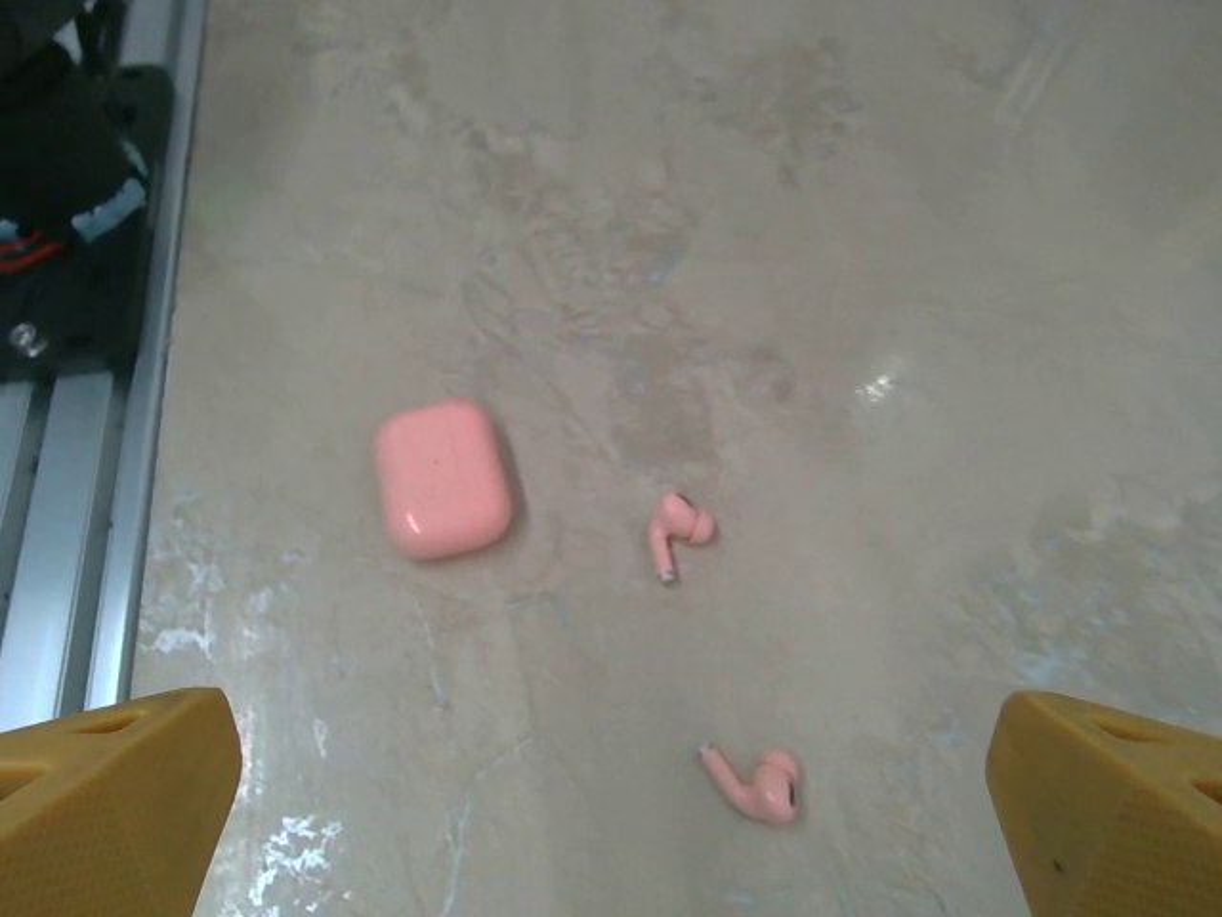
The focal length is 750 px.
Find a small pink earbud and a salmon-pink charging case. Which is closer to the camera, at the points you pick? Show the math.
Small pink earbud: pixel (766, 801), depth ≈ 22.3 cm
Salmon-pink charging case: pixel (447, 505), depth ≈ 26.1 cm
Compare the depths: 22.3 < 26.1
Closer: small pink earbud
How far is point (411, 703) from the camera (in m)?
0.24
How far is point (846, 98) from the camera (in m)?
0.43
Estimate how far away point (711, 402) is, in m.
0.31
